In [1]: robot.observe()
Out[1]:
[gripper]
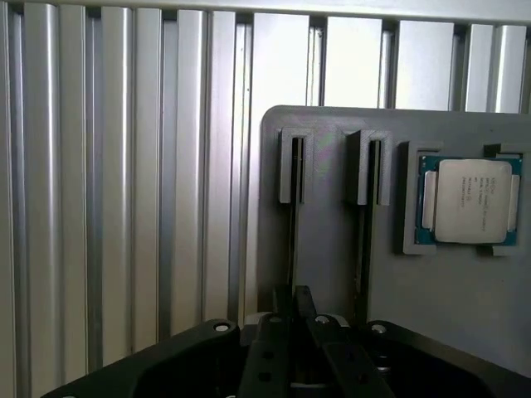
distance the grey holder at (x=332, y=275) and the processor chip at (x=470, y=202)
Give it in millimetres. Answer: 78 millimetres
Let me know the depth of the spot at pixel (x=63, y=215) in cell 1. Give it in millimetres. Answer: 180 millimetres
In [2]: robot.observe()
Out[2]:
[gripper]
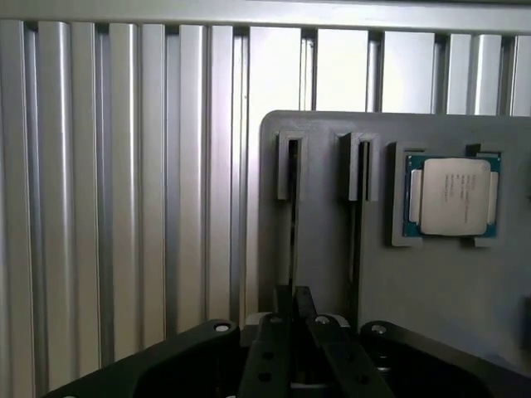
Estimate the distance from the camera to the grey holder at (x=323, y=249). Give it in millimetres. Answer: 190 millimetres
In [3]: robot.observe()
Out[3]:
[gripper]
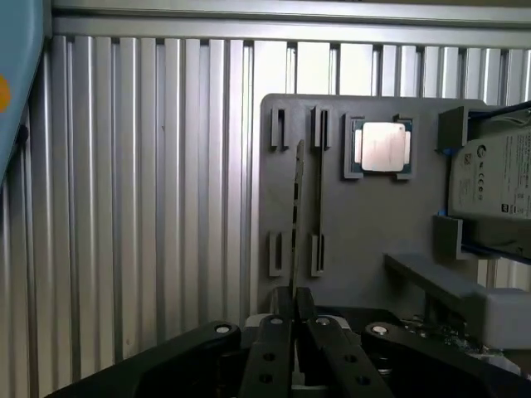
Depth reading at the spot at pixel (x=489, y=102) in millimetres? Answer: 304 millimetres
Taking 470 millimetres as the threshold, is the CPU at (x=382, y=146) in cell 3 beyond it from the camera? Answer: nope
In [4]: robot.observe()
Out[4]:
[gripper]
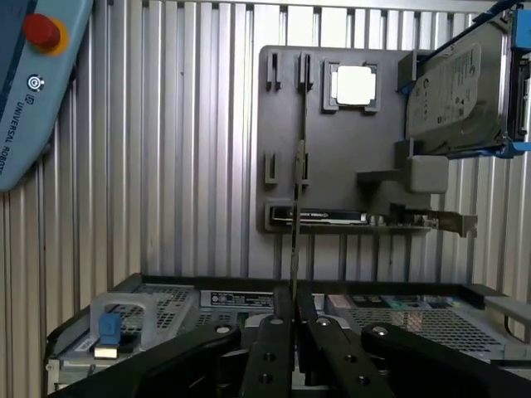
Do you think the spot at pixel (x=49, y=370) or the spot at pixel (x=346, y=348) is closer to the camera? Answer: the spot at pixel (x=346, y=348)
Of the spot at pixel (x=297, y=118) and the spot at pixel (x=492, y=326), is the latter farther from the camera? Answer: nope
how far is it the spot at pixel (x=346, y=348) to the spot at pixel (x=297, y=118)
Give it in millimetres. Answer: 319 millimetres
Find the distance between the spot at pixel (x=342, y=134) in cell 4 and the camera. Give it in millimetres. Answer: 379 millimetres
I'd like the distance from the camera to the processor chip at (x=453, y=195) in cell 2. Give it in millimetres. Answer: 176 millimetres
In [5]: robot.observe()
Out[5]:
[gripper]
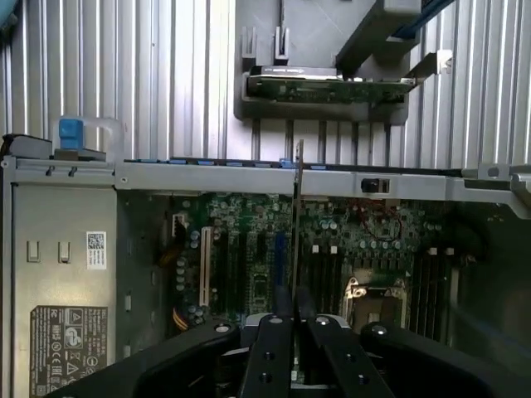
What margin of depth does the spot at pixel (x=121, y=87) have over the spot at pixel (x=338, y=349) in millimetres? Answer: 281 millimetres
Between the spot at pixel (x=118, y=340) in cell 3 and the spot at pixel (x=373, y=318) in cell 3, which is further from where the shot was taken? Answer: the spot at pixel (x=118, y=340) in cell 3
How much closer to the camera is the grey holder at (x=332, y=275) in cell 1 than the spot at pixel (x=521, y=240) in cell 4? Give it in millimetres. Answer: 222 millimetres
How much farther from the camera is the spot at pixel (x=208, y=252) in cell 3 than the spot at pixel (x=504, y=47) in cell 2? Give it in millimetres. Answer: 109 millimetres
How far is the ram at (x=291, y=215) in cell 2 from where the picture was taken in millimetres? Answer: 188 millimetres
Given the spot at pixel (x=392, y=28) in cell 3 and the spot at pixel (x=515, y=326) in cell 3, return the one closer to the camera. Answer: the spot at pixel (x=515, y=326) in cell 3
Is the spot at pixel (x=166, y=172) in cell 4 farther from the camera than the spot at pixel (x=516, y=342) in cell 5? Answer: yep
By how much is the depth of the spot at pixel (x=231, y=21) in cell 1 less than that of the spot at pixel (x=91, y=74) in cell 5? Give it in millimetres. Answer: 192 millimetres
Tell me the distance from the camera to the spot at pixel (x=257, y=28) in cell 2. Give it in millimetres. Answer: 189 millimetres
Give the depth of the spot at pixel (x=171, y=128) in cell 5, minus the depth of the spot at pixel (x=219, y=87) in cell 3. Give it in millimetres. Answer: 78 millimetres
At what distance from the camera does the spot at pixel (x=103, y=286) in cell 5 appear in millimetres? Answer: 218 millimetres
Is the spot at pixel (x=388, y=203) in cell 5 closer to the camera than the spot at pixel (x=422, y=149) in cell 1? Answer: nope
